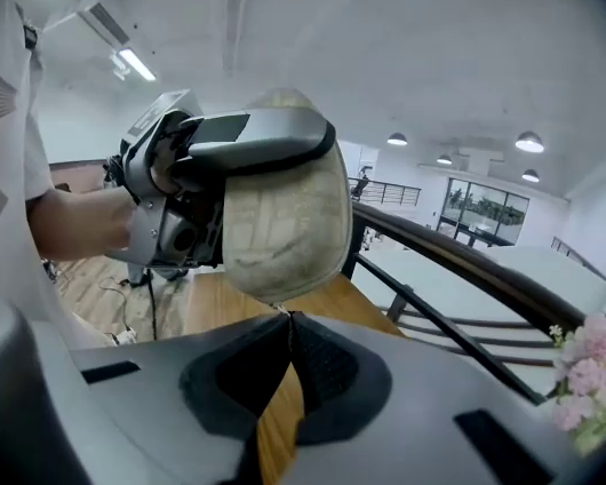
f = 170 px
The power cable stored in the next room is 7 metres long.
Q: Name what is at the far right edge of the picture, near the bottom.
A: pink flowers
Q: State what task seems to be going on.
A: handling a beige item with two grippers
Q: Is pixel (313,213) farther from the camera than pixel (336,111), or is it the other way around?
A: pixel (336,111)
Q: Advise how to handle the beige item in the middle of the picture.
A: Grip it gently by its edge and keep it steady so it doesn't slip or get crushed.
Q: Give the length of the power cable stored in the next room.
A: The power cable stored in the next room is 7 metres long.
